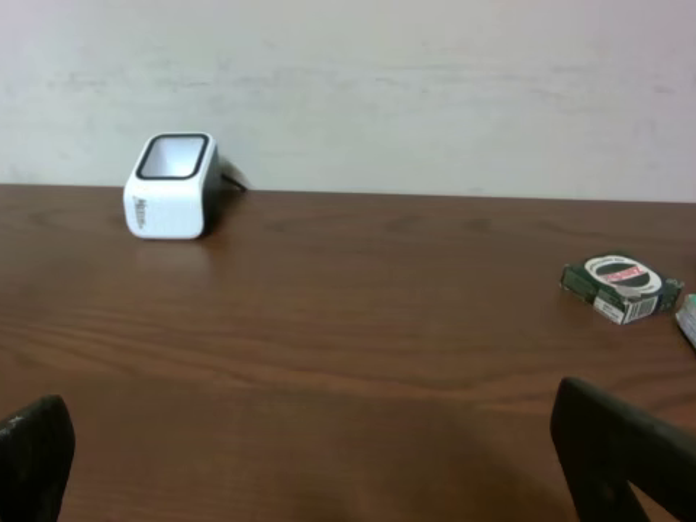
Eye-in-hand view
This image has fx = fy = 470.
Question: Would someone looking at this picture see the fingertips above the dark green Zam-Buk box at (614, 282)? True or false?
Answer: False.

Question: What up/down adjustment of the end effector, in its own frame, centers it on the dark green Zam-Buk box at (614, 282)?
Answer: It's 10.8 centimeters down in the gripper's frame.

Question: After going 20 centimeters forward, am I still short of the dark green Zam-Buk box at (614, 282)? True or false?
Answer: True

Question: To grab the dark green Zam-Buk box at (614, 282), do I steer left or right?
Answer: Pretty sure it's right.

